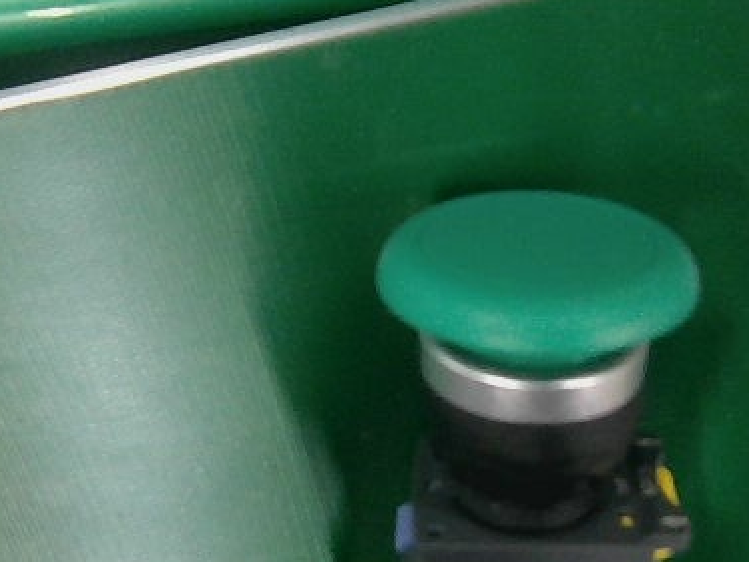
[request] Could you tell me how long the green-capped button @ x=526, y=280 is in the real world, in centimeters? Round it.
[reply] Approx. 4 cm.
